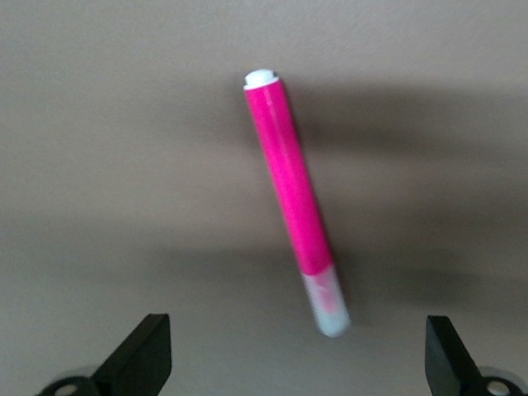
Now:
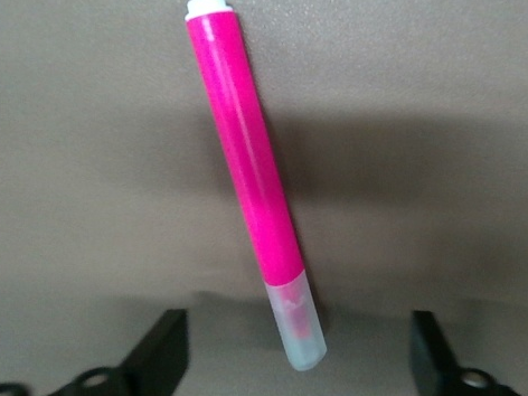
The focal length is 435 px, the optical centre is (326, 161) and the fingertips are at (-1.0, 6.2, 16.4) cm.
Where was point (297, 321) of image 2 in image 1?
[326, 300]
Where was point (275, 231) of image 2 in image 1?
[310, 233]
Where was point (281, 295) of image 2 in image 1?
[314, 282]
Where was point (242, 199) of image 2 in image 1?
[286, 213]
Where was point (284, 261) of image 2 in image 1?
[317, 255]
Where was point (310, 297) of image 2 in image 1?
[334, 275]
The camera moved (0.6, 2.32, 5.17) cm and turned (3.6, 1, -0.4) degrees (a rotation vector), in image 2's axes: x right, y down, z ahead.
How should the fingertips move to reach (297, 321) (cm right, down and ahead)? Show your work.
In image 1: (326, 300)
Lens distortion: small
Without the rotation = (326, 300) rotated by (-3.6, -1, 0.4) degrees = (317, 331)
Shift in x = 317 - 297 = 20 px
Pixels from centre = 317 - 326 = -9 px
Depth = (focal length * move right - pixels from centre * move ahead) / shift = (435 * 0.6 - (-9) * 5.17) / 20 = (261 - (-46.53)) / 20 = 307.53 / 20 = 15.4 cm
Right of the camera = (x - centre x) * depth / focal length = (297 - 326) * 15.4 / 435 = -1.0 cm
Down from the camera = (y - centre y) * depth / focal length = (321 - 161) * 15.4 / 435 = 5.7 cm
From the fingertips = (right, down, depth) - fingertips = (-1.0, 5.7, 15.4) - (-1.0, 6.2, 16.4) = (0.0, -0.5, -1.0) cm
Between the fingers? yes
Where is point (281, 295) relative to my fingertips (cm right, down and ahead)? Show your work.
In image 1: (314, 282)
Lens distortion: small
Without the rotation = (314, 282) rotated by (-3.6, -1, 0.4) degrees = (305, 312)
Shift in x = 305 - 281 = 24 px
Pixels from centre = 305 - 326 = -21 px
Depth = (focal length * move right - pixels from centre * move ahead) / shift = (435 * 0.6 - (-21) * 5.17) / 24 = (261 - (-108.57)) / 24 = 369.57 / 24 = 15.4 cm
Right of the camera = (x - centre x) * depth / focal length = (281 - 326) * 15.4 / 435 = -1.6 cm
Down from the camera = (y - centre y) * depth / focal length = (295 - 161) * 15.4 / 435 = 4.7 cm
From the fingertips = (right, down, depth) - fingertips = (-1.6, 4.7, 15.4) - (-1.0, 6.2, 16.4) = (-0.6, -1.5, -1.0) cm
Between the fingers? maybe
